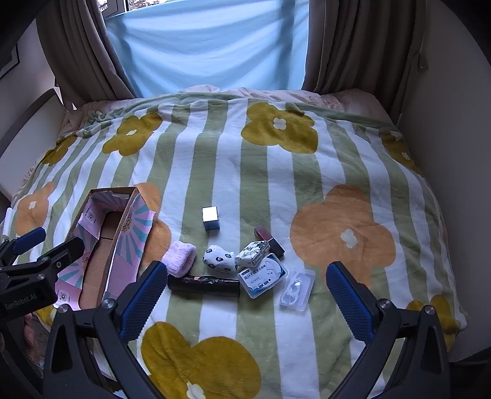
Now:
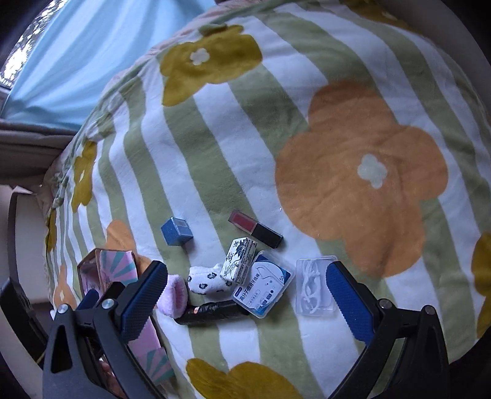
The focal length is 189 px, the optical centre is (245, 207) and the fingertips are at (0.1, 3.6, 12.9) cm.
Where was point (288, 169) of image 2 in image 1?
[303, 218]
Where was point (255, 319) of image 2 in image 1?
[241, 301]
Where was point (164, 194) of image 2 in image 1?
[211, 191]
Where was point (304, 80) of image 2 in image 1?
[333, 176]
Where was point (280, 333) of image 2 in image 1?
[258, 318]
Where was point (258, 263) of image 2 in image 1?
[267, 258]
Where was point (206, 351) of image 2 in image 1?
[183, 319]
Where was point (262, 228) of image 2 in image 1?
[275, 242]
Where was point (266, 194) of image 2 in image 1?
[284, 226]
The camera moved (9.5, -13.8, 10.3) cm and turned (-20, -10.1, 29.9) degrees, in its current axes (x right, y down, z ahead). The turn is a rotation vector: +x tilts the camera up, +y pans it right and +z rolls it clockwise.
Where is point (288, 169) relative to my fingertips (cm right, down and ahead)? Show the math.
Match in image 1: (303, 218)
Lens distortion: small
Without the rotation = (303, 218) rotated by (20, 10.1, -29.9) degrees = (325, 106)
Shift in y = 106 − 169 = -63 px
Pixels from centre = 106 − 207 = -101 px
Depth = (focal length × move down − pixels from centre × move ahead) ÷ shift = (189 × (-13.8) − (-101) × 10.3) ÷ (-63) = (-2608.2 − (-1040.3)) ÷ (-63) = -1567.9 ÷ (-63) = 24.9 cm
Right of the camera ≈ 5.9 cm
Down from the camera ≈ -5.2 cm
From the fingertips = (right, down, depth) − fingertips = (5.9, -5.2, 24.9) − (0.1, 3.6, 12.9) = (5.8, -8.8, 12.0) cm
Between the fingers? no
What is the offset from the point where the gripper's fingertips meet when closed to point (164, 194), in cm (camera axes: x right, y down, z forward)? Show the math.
Match in image 1: (211, 191)
Lens distortion: small
Without the rotation = (211, 191) rotated by (20, 10.1, -29.9) degrees = (221, 136)
Shift in y = 136 − 194 = -58 px
Pixels from centre = 136 − 207 = -71 px
Depth = (focal length × move down − pixels from centre × move ahead) ÷ shift = (189 × (-13.8) − (-71) × 10.3) ÷ (-58) = (-2608.2 − (-731.3)) ÷ (-58) = -1876.9 ÷ (-58) = 32.4 cm
Right of the camera ≈ -14.9 cm
Down from the camera ≈ -2.5 cm
From the fingertips = (right, down, depth) − fingertips = (-14.9, -2.5, 32.4) − (0.1, 3.6, 12.9) = (-15.0, -6.1, 19.5) cm
Between the fingers? no
